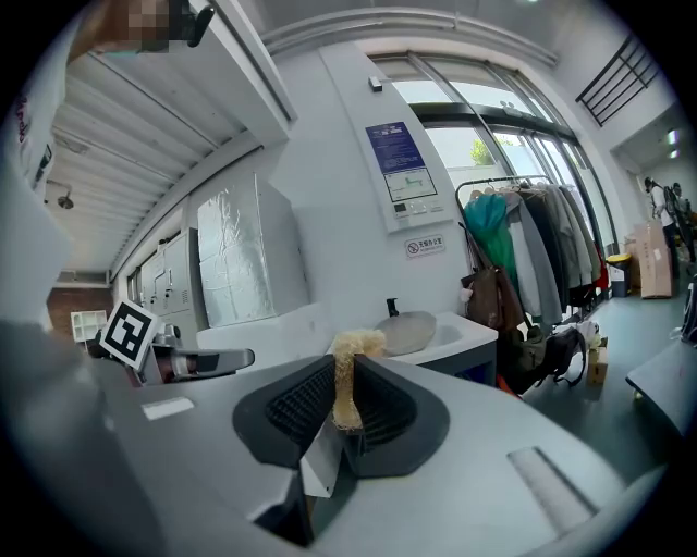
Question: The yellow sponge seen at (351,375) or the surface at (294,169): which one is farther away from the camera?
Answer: The surface at (294,169).

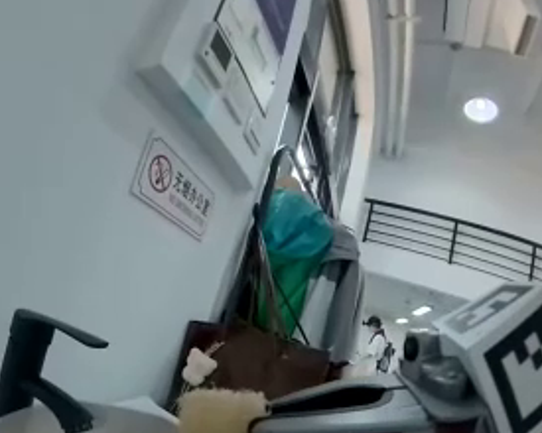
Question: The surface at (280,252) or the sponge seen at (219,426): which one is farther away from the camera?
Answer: The surface at (280,252).

